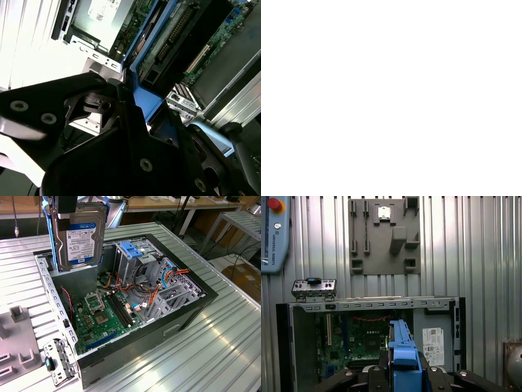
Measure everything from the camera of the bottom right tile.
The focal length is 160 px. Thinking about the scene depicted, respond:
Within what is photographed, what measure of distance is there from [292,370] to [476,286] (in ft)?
1.693

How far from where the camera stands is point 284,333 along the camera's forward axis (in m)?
0.298

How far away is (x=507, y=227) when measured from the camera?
1.622ft

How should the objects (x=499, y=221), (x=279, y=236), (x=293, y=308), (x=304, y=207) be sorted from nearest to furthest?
(x=293, y=308) < (x=279, y=236) < (x=304, y=207) < (x=499, y=221)

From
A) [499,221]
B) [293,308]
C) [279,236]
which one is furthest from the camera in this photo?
[499,221]

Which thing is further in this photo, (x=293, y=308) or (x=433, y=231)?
(x=433, y=231)

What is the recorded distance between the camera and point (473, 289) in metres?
0.493

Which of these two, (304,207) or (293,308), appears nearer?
(293,308)

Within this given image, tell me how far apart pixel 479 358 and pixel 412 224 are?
458 mm

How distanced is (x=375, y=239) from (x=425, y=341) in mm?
312

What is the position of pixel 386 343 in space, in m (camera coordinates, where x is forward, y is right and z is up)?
(0.463, -0.014, -0.135)

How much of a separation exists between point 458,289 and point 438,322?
0.211 metres

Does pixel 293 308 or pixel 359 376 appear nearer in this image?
pixel 359 376

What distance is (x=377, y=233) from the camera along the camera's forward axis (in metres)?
0.464

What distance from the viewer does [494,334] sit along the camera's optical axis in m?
0.499

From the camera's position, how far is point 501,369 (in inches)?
19.80

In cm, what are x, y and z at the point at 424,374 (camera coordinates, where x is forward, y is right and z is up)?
(11.4, 2.4, -5.6)

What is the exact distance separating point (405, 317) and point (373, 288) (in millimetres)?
128

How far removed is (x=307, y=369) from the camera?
37.7 cm

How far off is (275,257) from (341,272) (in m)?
0.175

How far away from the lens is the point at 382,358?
13.1cm

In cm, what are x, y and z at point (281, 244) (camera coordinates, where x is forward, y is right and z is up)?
(42.8, -29.4, 13.9)

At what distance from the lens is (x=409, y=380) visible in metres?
0.112
